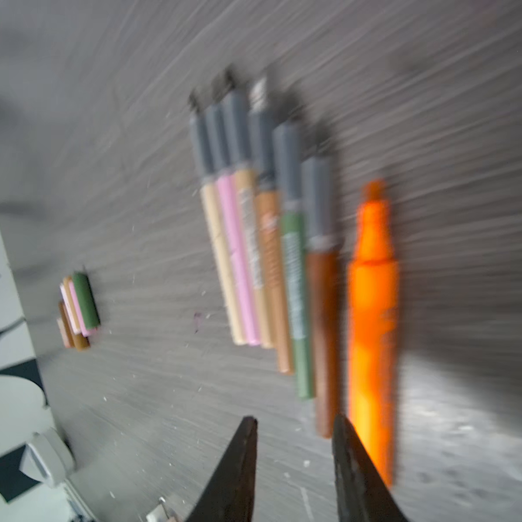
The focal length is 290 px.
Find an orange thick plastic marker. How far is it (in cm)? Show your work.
Pixel: (372, 316)
Edges: (348, 333), (397, 333)
Size in pixels = 397 - 348 = 49 px
Physical size ~ 1.7 cm
Depth = focal length * physical size / size in pixels = 290 * 1.7 / 49 = 10.1 cm
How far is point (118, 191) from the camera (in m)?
0.233
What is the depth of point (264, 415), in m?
0.170
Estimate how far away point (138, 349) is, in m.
0.266
